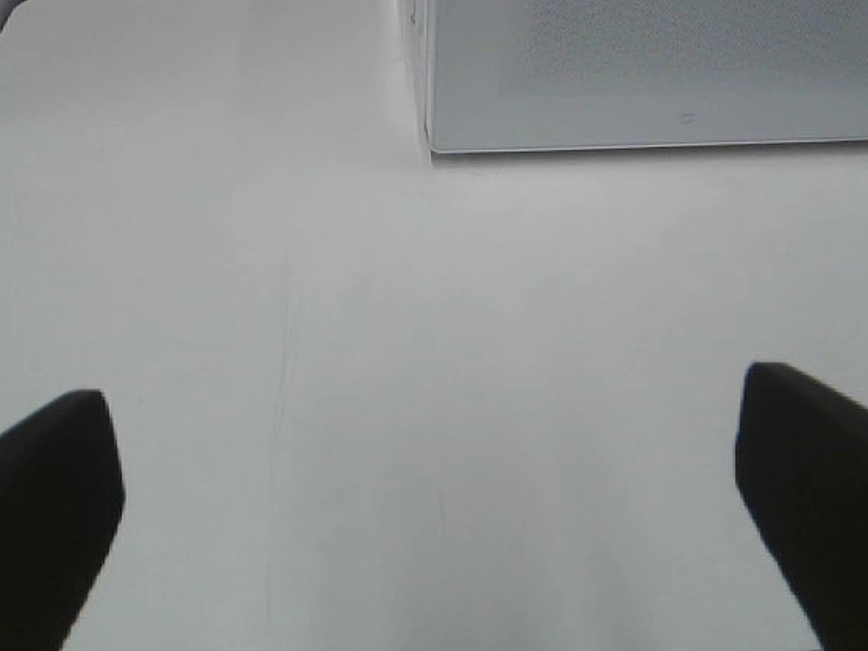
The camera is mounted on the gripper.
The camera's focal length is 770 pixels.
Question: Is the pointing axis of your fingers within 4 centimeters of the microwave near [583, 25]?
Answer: no

